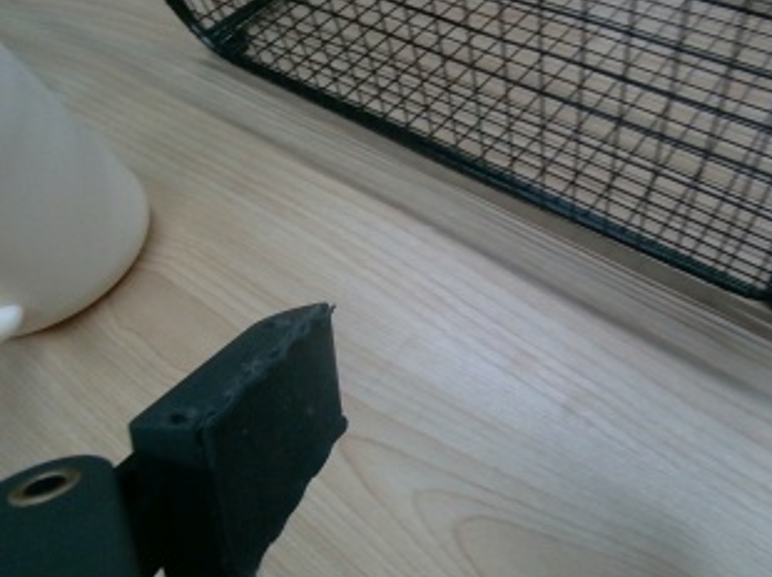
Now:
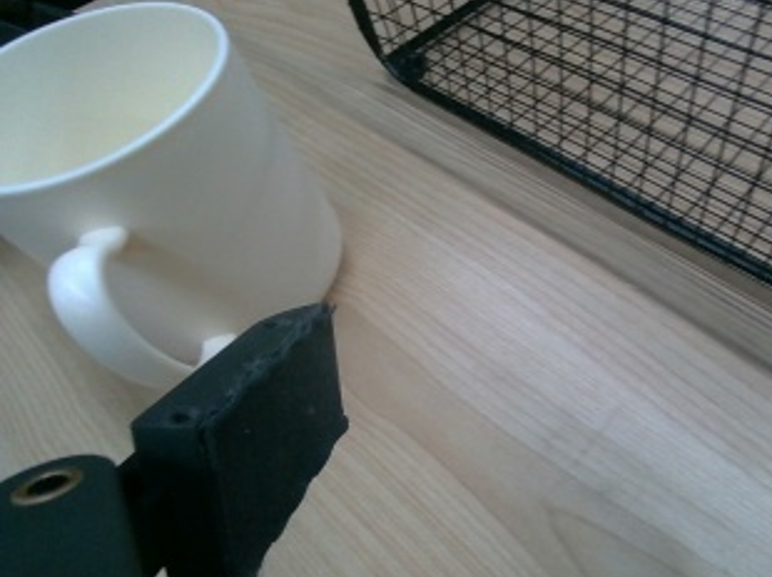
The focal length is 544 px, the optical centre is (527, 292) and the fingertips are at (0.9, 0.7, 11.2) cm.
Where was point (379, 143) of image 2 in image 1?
[198, 116]
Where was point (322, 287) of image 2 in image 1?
[128, 257]
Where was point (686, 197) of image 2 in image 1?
[536, 165]
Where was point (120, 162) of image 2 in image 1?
out of view
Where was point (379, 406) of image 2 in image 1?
[182, 362]
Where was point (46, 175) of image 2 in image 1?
out of view
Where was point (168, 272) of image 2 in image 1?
out of view
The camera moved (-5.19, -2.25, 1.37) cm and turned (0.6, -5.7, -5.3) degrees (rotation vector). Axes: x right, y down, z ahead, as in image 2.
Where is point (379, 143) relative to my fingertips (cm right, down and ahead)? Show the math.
In image 1: (198, 116)
Lens distortion: small
Corrected for the turn = (198, 116) rotated by (-0.6, 5.7, 5.3) degrees = (285, 105)
Disparity in x = 285 - 379 = -94 px
Pixels from centre = 285 - 527 = -242 px
Depth = (focal length * move right - pixels from centre * move ahead) / disparity = (544 * (-5.19) - (-242) * 1.37) / (-94) = (-2823.36 - (-331.54)) / (-94) = -2491.82 / (-94) = 26.5 cm
Right of the camera = (x - centre x) * depth / focal length = (379 - 527) * 26.5 / 544 = -7.2 cm
Down from the camera = (y - centre y) * depth / focal length = (143 - 292) * 26.5 / 544 = -7.3 cm
Offset = (right, down, depth) - fingertips = (-7.2, -7.3, 26.5) - (0.9, 0.7, 11.2) = (-8.1, -8.0, 15.3) cm
If I closed now, would that point be between the fingertips? no
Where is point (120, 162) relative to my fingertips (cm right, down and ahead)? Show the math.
In image 1: out of view, so can't triangulate
Estimated depth ≈ 12.6 cm
Right of the camera = (x - centre x) * depth / focal length = (120 - 527) * 12.6 / 544 = -9.4 cm
Down from the camera = (y - centre y) * depth / focal length = (162 - 292) * 12.6 / 544 = -3.0 cm
Offset = (right, down, depth) - fingertips = (-9.4, -3.0, 12.6) - (0.9, 0.7, 11.2) = (-10.3, -3.7, 1.4) cm
If I closed now, would that point be between the fingertips? no
